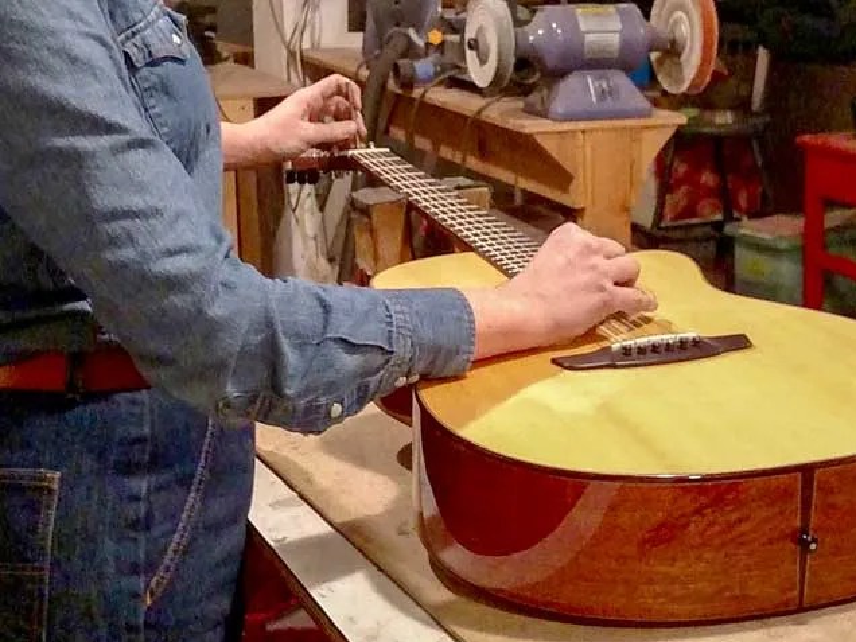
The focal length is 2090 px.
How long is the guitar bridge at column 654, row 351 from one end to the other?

About 0.16m.

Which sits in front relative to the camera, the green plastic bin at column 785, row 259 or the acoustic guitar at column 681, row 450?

The acoustic guitar.

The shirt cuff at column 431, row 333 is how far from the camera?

About 1.53m.

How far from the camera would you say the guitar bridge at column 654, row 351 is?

About 1.70m.

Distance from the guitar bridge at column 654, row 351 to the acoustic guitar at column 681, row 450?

About 0.19m.

